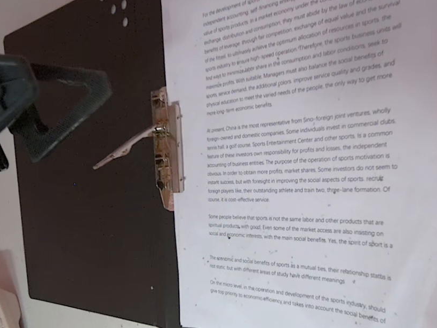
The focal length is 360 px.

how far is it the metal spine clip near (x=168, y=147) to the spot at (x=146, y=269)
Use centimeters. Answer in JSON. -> {"estimate_cm": 11.2}
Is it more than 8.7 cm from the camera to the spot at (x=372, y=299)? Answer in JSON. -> {"estimate": true}
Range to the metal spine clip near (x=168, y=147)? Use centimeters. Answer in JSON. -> {"estimate_cm": 32.9}
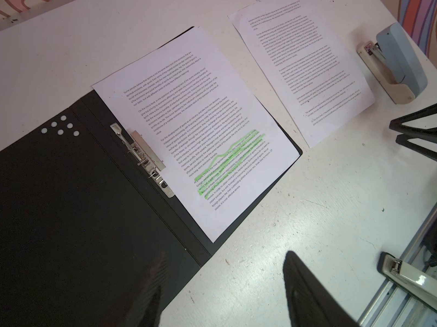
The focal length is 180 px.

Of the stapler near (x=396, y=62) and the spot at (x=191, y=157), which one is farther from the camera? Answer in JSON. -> {"estimate": "stapler near (x=396, y=62)"}
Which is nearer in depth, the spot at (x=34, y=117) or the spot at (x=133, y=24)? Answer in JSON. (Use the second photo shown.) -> {"estimate": "spot at (x=34, y=117)"}
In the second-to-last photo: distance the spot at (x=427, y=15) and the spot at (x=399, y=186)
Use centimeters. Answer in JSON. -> {"estimate_cm": 9.4}
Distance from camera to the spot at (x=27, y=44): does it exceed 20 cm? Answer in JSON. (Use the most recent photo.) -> {"estimate": true}
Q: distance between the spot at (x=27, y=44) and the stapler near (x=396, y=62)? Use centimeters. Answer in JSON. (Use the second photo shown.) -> {"estimate_cm": 66.4}
